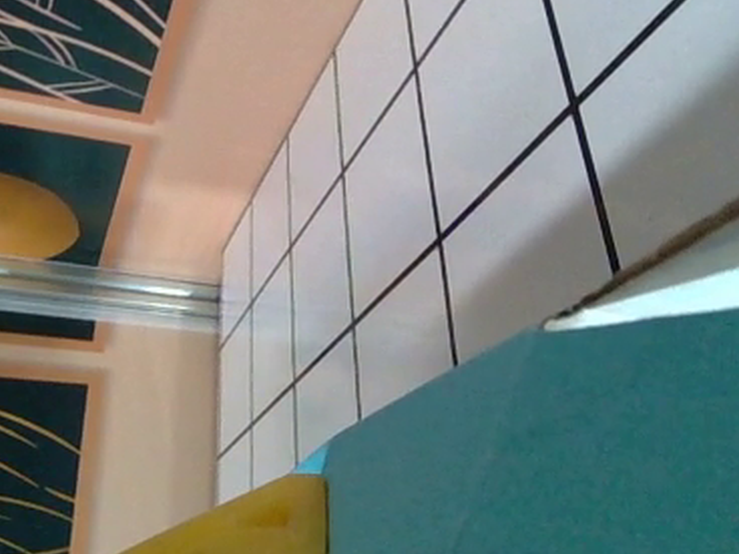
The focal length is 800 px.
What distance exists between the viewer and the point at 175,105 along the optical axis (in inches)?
22.24

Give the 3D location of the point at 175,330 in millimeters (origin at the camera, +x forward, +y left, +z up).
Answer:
(825, 204, -55)

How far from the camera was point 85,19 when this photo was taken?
483 millimetres

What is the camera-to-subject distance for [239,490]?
1.987ft

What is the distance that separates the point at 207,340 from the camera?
2.738ft

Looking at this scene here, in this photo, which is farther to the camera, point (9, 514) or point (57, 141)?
point (9, 514)

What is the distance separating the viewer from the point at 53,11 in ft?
1.555

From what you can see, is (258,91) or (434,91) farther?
(258,91)

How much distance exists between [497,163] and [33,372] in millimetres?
586

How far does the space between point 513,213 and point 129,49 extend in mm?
323

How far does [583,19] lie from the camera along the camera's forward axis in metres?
0.276

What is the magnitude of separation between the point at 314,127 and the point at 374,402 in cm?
22.4

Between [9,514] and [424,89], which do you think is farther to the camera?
[9,514]

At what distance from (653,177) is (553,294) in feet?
0.185

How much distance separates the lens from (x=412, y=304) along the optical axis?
0.376 metres

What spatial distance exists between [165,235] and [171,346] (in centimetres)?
14.0

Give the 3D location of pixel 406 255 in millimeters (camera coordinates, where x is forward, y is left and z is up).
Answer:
(387, -18, 11)

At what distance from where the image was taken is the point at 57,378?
75.5 cm

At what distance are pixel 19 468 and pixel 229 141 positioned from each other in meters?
0.363

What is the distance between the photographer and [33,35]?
1.608 ft

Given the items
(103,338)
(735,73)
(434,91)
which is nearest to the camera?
(735,73)

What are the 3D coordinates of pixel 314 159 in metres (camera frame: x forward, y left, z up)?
(0.537, 0.038, 0.080)

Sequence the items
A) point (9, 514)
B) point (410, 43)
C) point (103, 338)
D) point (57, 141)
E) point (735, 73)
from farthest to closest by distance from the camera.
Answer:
point (103, 338), point (9, 514), point (57, 141), point (410, 43), point (735, 73)
